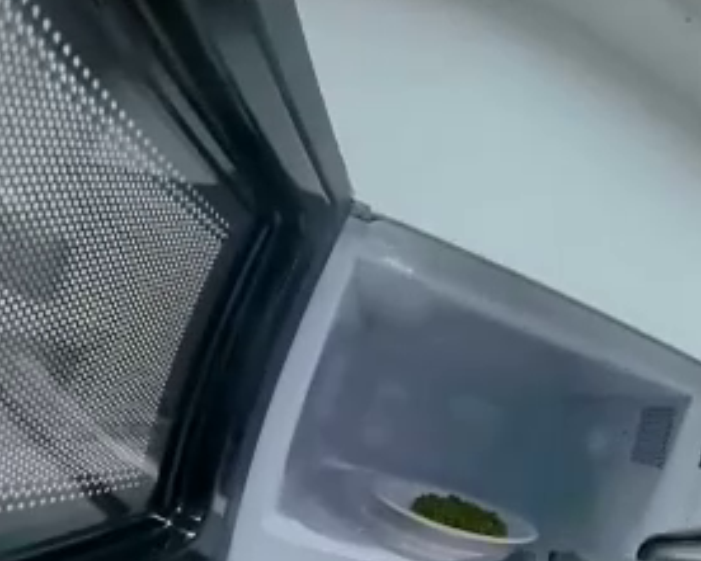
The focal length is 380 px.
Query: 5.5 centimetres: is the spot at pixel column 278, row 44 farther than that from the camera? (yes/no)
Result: Yes
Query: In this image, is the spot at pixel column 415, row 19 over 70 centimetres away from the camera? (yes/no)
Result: Yes
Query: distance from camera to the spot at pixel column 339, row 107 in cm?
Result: 164.1
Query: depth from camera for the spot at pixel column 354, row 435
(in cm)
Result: 46.6
